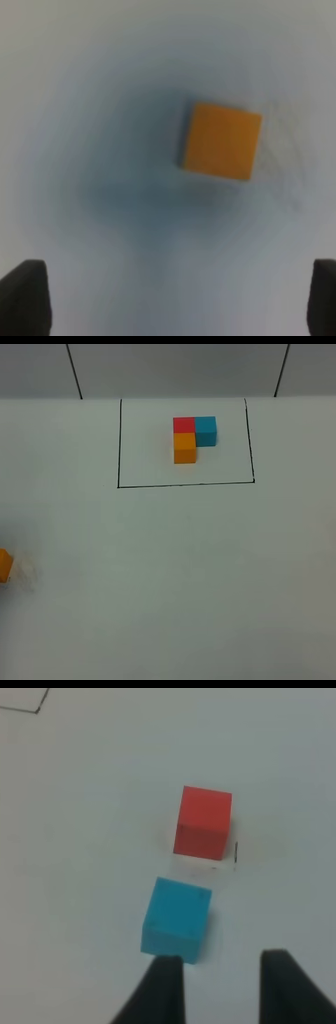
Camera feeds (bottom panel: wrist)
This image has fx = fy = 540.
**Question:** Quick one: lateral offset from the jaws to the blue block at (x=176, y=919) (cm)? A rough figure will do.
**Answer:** 1 centimeter left.

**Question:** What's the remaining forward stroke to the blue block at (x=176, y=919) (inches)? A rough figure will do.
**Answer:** Approximately 8 inches.

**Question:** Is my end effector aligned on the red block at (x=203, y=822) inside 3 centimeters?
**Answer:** No.

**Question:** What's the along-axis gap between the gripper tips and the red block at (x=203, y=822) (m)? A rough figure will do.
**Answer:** Approximately 0.28 meters.

